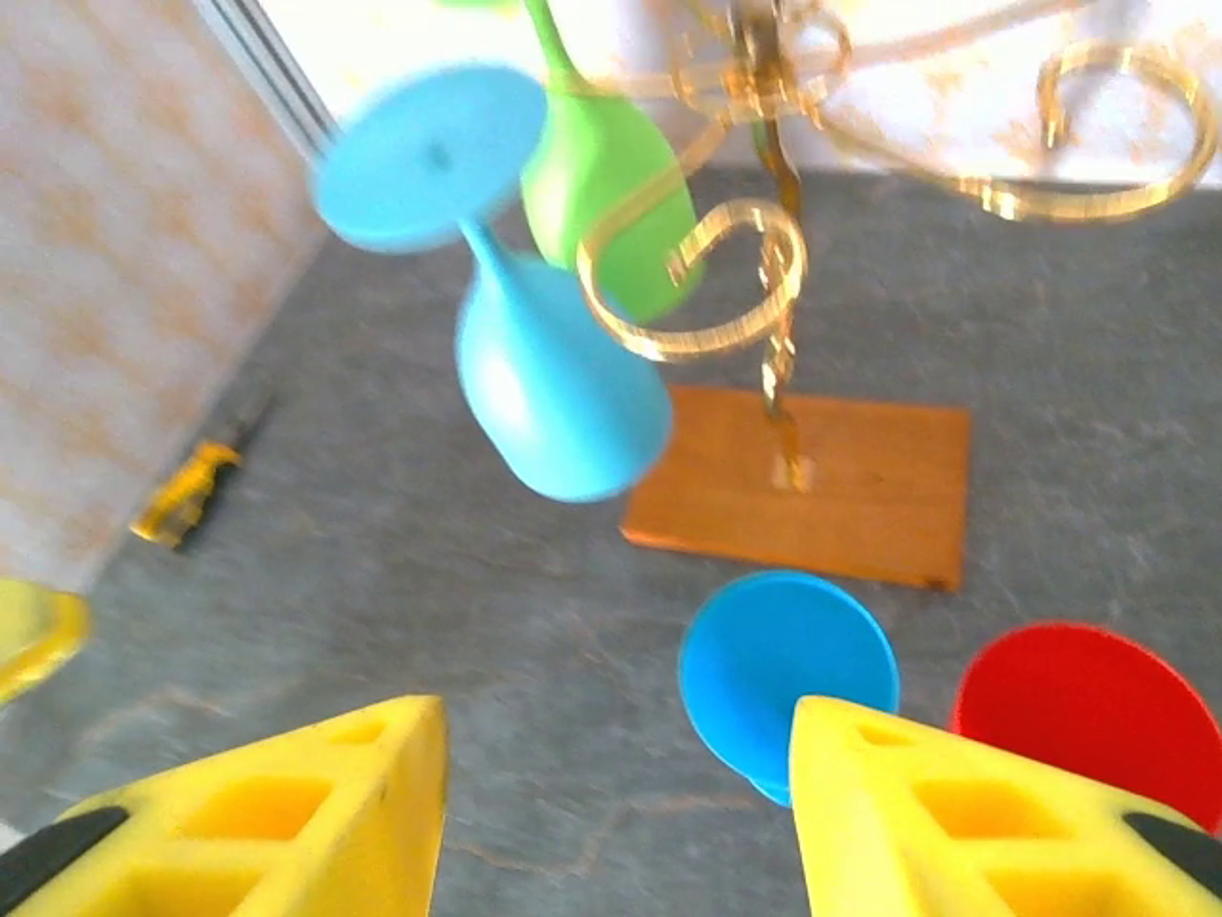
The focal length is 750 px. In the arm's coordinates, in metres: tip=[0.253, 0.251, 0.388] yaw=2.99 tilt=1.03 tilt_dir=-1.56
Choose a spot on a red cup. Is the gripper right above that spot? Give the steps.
Red cup: pixel (1075, 698)
Going straight down, the gripper lands at: (803, 867)
Gap right in the picture ~ 0.117 m
Gap up in the picture ~ 0.049 m
Picture right, in the arm's axes = (cos(yaw), sin(yaw)) = (cos(2.99), sin(2.99)) = (-0.989, 0.151)
Picture up, in the arm's axes = (-sin(yaw), cos(yaw)) = (-0.151, -0.989)
Move = gap right * picture right + gap up * picture up = 0.117 * (-0.989, 0.151) + 0.049 * (-0.151, -0.989) = (-0.123, -0.031) m
New position = tip + move = (0.253, 0.251) + (-0.123, -0.031) = (0.130, 0.220) m
Length of the move = sqrt((-0.123)**2 + (-0.031)**2) = 0.127 m
Lined up (within 0.02 m)? 0.127 >= 0.02, so no
